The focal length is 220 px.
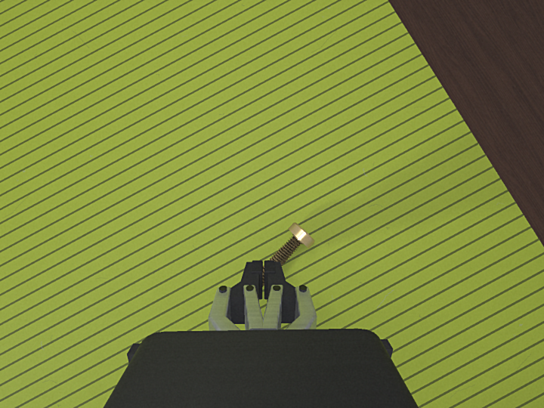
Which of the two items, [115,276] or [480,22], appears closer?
[115,276]

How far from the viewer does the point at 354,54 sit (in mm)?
200

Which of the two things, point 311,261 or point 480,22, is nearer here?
point 311,261

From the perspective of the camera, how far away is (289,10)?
20.5cm

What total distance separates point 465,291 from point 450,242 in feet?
0.133

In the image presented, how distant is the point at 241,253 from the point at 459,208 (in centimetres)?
18.8

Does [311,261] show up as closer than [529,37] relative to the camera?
Yes

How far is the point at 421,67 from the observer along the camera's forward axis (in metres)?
0.197

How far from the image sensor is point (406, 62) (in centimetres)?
19.8

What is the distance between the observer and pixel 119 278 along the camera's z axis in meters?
0.193

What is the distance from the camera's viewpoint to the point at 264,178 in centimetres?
19.5

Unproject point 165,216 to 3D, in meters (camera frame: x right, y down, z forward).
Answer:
(-0.094, 0.011, 0.196)

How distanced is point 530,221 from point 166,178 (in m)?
1.152

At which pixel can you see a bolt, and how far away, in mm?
(292, 244), 175 mm

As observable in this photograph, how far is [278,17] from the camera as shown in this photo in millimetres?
205

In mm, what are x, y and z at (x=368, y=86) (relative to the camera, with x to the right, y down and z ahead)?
(85, -104, 197)

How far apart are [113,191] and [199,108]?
0.107 metres

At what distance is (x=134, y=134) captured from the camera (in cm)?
20.2
